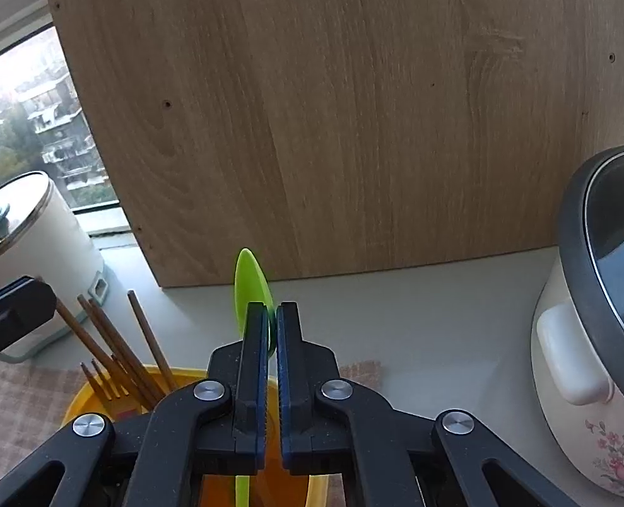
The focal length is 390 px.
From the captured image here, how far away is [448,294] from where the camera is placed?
36.6 centimetres

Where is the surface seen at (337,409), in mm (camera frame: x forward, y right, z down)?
(78, 6, 33)

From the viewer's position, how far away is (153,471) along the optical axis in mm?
56

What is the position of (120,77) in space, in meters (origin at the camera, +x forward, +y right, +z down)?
(0.278, -0.162, -0.149)

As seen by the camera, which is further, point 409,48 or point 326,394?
point 409,48

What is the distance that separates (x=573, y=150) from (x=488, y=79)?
0.396ft

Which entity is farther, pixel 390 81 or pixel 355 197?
pixel 355 197

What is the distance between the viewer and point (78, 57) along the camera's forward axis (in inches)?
10.41

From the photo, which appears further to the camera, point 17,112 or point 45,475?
point 17,112

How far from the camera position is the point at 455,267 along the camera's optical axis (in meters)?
0.387

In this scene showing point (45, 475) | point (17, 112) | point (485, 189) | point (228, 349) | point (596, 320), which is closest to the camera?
point (45, 475)

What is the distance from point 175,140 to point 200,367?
8.40 inches

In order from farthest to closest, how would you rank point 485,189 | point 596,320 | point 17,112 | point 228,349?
point 17,112, point 485,189, point 596,320, point 228,349

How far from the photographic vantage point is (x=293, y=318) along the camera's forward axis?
0.114m

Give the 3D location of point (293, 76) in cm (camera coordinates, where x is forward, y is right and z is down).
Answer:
(28.0, -1.2, -13.7)

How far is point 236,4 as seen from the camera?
243mm

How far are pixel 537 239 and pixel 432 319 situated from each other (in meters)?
0.150

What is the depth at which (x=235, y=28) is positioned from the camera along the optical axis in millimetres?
256

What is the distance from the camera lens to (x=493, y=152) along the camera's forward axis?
31.2 cm

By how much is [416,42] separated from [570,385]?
10.04 inches

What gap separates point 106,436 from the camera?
6.4cm

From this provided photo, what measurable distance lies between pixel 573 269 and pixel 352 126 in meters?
0.202

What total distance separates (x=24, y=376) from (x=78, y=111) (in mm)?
348
